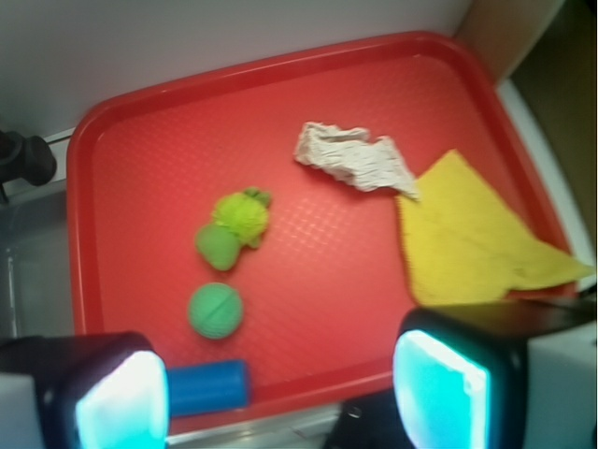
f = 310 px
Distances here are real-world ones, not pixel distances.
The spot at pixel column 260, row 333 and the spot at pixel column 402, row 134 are 21.6cm apart.
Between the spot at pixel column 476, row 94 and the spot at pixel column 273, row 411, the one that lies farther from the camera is the spot at pixel column 476, row 94.
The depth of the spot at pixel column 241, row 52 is 28.9cm.
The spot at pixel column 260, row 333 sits 24.2cm from the camera.
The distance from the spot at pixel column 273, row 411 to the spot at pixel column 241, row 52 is 30.8cm.
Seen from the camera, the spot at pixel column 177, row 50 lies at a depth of 27.3cm.
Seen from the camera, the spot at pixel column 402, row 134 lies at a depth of 28.2cm.
